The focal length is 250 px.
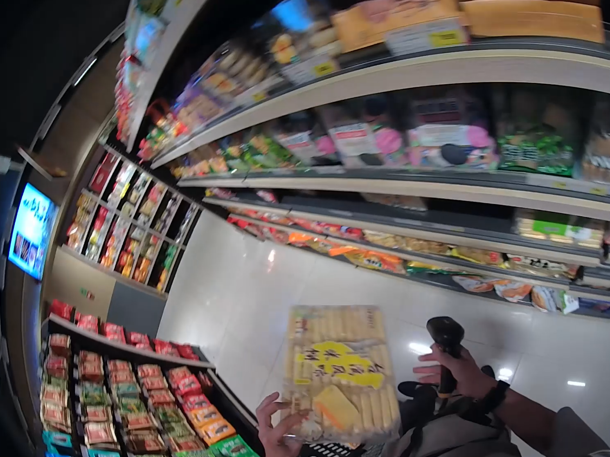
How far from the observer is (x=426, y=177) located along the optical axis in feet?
1.57

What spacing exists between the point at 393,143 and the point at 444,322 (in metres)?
0.36

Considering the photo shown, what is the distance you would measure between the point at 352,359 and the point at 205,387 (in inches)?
84.64

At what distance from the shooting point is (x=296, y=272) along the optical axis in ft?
7.17

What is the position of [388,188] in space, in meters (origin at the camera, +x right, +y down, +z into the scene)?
(0.246, -0.120, 0.713)

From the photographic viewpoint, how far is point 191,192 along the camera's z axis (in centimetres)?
184.7

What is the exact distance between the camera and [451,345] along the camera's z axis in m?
0.36

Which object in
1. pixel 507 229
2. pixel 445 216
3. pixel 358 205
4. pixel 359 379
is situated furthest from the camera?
pixel 358 205

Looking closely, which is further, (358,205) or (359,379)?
(358,205)

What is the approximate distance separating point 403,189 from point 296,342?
0.49 meters

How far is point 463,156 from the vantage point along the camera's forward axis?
0.36 metres

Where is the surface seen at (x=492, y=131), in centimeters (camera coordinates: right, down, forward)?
(29.8, -15.8, 30.0)

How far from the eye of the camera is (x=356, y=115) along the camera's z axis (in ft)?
1.37

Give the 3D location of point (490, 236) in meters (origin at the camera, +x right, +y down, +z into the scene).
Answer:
(0.520, 0.026, 0.570)

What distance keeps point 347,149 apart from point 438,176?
200 millimetres

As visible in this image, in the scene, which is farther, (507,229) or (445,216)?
(445,216)

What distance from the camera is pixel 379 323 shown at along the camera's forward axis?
0.47 metres

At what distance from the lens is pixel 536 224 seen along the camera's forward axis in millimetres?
421

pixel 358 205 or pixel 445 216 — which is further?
pixel 358 205

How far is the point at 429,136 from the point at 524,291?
38.04 inches

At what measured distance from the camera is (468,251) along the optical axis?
2.589 ft

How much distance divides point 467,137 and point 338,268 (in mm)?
1524

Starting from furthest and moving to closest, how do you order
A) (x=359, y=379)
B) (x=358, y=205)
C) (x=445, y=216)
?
(x=358, y=205)
(x=445, y=216)
(x=359, y=379)
